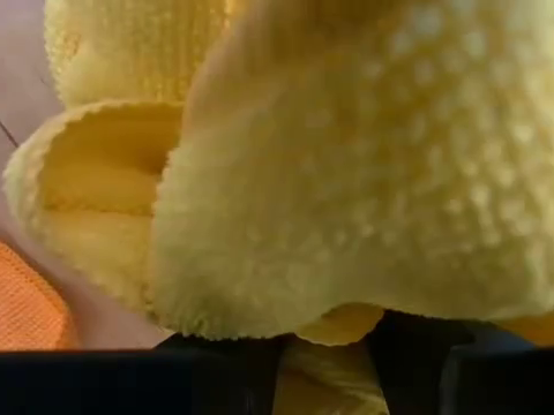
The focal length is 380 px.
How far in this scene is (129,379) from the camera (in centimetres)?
3.5

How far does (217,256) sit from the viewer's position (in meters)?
0.061

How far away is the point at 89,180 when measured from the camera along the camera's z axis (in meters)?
0.070

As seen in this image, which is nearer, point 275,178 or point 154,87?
point 275,178

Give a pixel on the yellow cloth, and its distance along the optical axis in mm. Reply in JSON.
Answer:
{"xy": [377, 173], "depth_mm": 53}

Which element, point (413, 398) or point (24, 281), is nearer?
point (413, 398)

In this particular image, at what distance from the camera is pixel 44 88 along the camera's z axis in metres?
0.118

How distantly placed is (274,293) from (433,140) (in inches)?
1.34

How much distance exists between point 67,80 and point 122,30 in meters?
0.018

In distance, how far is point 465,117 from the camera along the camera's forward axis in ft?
0.162

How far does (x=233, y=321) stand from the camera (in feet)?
0.214

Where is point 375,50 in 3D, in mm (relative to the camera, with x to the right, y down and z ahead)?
(13, -21, 49)

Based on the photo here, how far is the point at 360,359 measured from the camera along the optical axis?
92 mm

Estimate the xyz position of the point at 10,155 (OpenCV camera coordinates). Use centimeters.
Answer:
(-8.7, -1.7, 12.5)

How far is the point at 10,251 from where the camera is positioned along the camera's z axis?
130 mm

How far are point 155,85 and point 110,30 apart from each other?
0.014 meters

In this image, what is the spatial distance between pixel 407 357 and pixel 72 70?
9.1 centimetres
